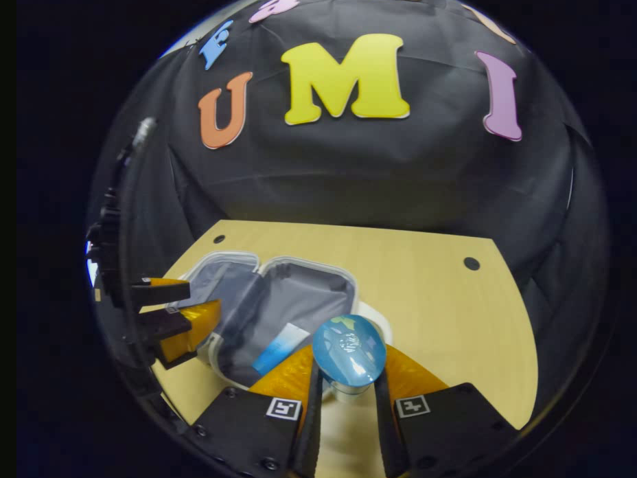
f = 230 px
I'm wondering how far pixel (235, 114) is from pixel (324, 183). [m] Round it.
0.37 m.

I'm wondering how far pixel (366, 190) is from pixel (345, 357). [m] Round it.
0.62 m.

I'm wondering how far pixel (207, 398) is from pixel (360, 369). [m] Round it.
0.38 m.

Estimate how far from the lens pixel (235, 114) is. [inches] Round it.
21 in.

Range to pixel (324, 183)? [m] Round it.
0.66 m.

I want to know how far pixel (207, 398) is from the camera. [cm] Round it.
26 cm.

